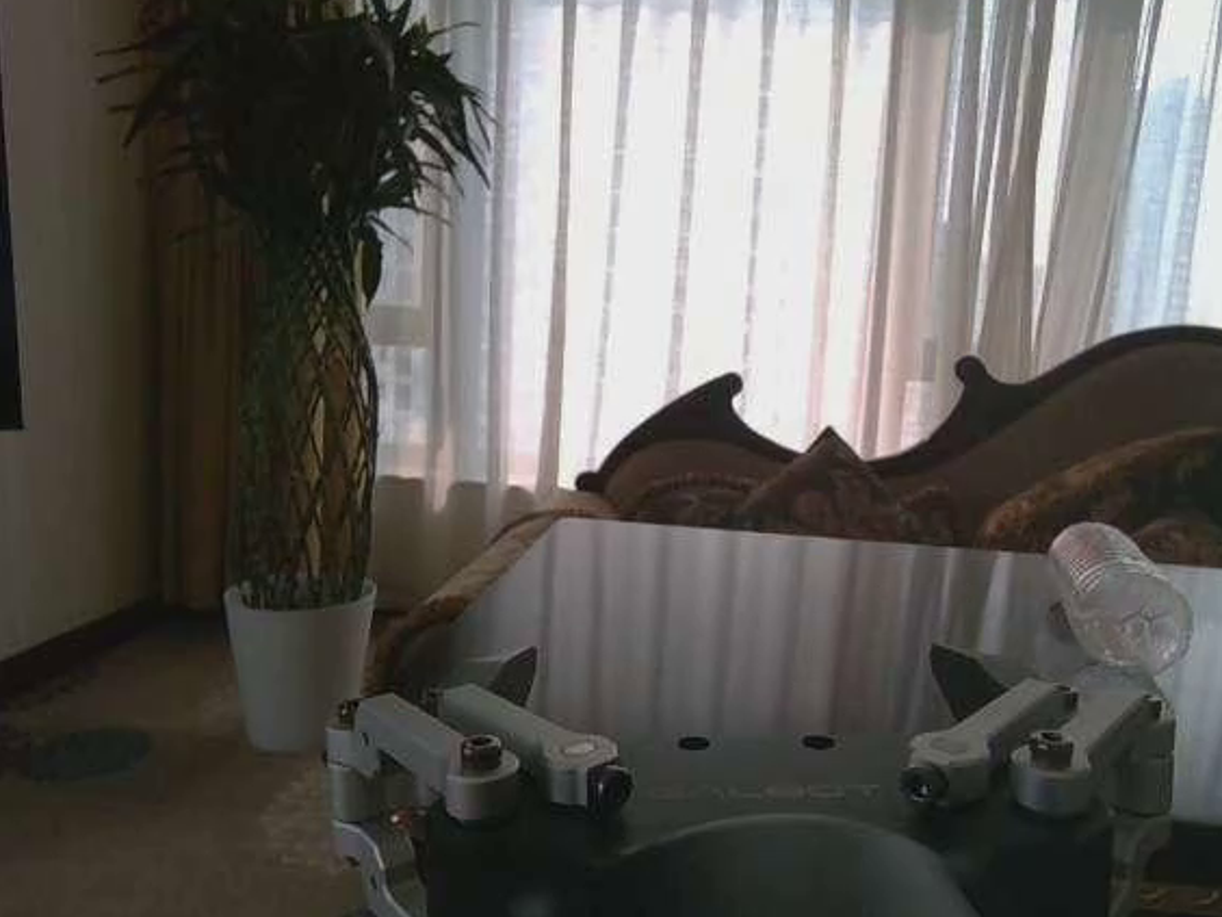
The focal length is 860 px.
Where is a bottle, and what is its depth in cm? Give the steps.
Pixel: (1125, 608)
Edges: (1076, 637), (1153, 564)
Apparent size = √((1153 - 1076)² + (637 - 564)²) = 106 px
True size ≈ 6.3 cm
Distance from the camera = focal length × true size / apparent size = 860 × 6.3 / 106 = 51.1 cm
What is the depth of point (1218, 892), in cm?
33.7
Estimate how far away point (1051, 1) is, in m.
2.446
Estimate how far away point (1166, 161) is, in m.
2.528
